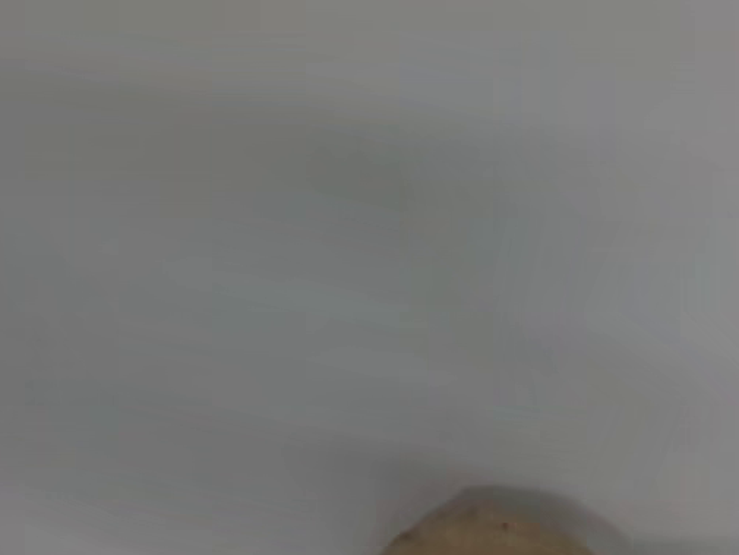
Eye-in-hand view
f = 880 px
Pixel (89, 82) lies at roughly 31 cm from the camera.
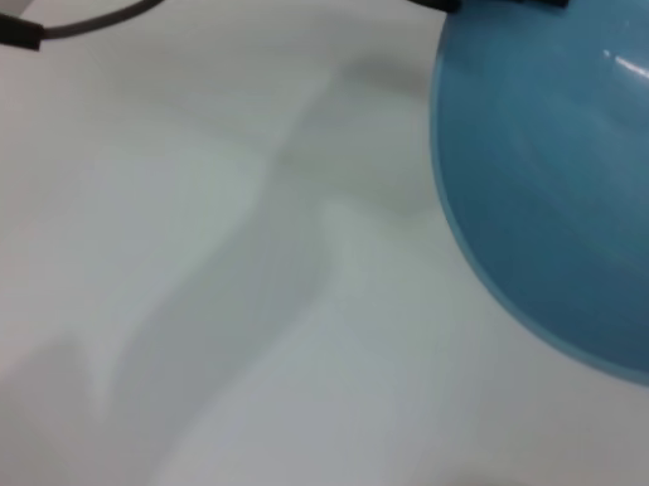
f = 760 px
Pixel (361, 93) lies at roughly 34 cm from the camera.
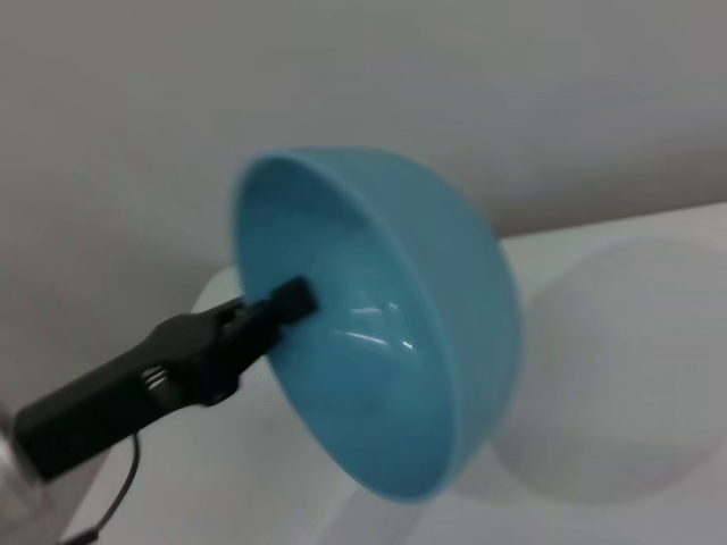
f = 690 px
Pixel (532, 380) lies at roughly 38 cm from the camera.
